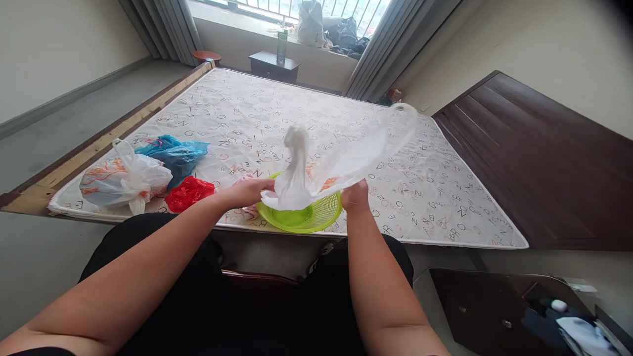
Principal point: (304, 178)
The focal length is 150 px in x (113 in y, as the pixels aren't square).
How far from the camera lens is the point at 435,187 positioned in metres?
0.942

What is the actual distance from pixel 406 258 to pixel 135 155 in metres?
0.851

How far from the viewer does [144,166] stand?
446 millimetres

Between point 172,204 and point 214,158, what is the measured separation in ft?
1.008

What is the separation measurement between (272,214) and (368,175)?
1.938 ft

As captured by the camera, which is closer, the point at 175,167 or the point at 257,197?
the point at 257,197

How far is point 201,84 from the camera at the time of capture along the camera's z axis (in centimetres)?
99.0

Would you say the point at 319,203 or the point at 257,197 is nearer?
the point at 257,197

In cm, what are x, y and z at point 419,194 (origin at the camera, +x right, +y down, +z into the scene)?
(65.6, 12.1, 87.3)

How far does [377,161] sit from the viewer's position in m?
0.971

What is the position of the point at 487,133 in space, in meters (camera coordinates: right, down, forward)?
(1.334, -0.434, 1.115)

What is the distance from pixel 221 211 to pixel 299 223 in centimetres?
37.3

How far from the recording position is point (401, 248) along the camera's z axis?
410mm

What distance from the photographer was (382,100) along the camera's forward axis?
2.002m

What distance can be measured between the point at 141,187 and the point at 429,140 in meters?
1.774

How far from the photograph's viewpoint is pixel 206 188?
1.844 feet

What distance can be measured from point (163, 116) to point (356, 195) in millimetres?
1051

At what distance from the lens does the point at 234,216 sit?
57.6 cm

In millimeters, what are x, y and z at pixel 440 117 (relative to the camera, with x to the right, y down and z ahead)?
(1302, -774, 1461)

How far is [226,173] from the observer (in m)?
0.683
